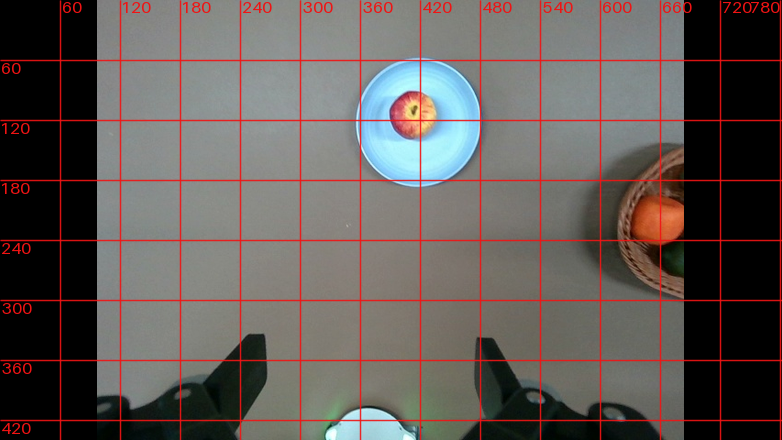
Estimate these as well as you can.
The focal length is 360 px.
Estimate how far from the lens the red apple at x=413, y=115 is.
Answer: Roughly 526 mm.
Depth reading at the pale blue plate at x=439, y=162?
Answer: Roughly 592 mm.
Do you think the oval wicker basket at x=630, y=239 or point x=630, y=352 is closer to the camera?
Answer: The oval wicker basket at x=630, y=239.
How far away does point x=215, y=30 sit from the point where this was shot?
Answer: Roughly 577 mm.
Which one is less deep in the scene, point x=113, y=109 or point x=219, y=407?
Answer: Point x=219, y=407.
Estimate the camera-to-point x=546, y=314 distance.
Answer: Roughly 656 mm.
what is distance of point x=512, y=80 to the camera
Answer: Roughly 565 mm.
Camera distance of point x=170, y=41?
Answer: Roughly 586 mm.
